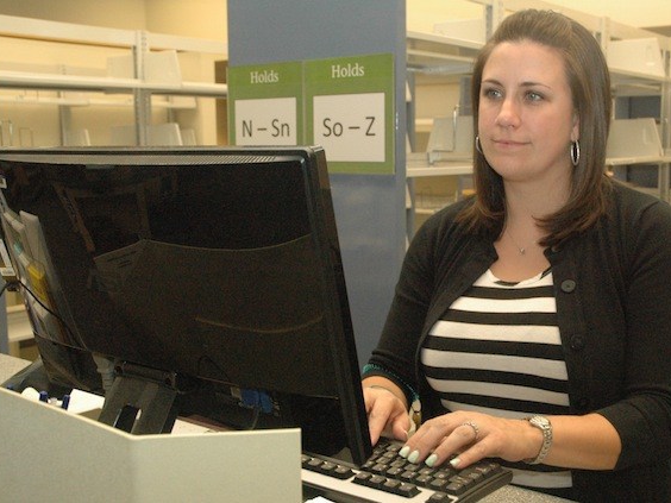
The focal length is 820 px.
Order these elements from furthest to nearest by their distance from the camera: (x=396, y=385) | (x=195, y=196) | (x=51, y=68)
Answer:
(x=51, y=68) → (x=396, y=385) → (x=195, y=196)

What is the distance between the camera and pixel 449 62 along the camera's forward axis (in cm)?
285

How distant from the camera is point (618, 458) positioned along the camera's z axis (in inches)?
45.1

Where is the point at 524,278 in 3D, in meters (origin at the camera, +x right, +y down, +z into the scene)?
(0.32, 0.05, 1.40)

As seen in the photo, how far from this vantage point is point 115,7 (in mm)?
7860

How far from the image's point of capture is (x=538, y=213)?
141cm

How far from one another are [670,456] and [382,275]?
121 cm

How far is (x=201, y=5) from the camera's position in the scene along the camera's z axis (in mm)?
7705

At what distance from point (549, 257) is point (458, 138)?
5.44ft

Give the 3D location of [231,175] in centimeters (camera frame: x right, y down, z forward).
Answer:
(-10, -7, 77)

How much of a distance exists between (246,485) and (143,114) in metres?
3.47

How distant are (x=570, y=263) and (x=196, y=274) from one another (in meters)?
0.73

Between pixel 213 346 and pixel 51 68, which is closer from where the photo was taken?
pixel 213 346

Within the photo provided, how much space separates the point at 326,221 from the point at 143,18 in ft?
26.1

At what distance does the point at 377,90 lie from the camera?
2249 mm

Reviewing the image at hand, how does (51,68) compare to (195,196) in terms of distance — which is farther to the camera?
(51,68)

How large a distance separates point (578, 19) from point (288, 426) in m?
3.08

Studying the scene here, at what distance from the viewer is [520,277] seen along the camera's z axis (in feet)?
4.60

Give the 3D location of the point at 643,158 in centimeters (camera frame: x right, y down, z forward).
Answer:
(135, -41, 356)

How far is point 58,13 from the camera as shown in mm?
7393

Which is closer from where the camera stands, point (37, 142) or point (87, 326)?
point (87, 326)

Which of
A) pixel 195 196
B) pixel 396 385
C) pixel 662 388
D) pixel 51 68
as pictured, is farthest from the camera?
pixel 51 68

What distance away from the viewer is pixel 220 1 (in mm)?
7605
